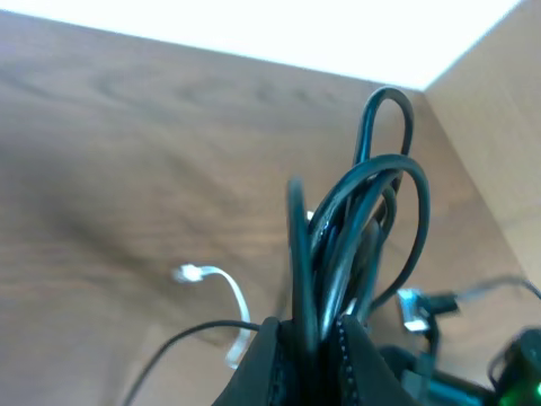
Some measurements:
- the spot at pixel (157, 182) depth estimate: 18 in
- depth at the spot at pixel (372, 69): 32 in
- distance to the spot at pixel (322, 87) minus distance to the spot at pixel (143, 91): 9 in
- distance from camera to the spot at pixel (178, 292): 16 in
- the spot at pixel (322, 87) → the spot at pixel (372, 69) length: 7 in
- measured depth of the spot at pixel (442, 249): 26 in
- estimated 3D distance, the spot at pixel (143, 91) to the spot at pixel (442, 249): 23 in
- the spot at pixel (178, 292) / the spot at pixel (308, 59) distance: 21 in
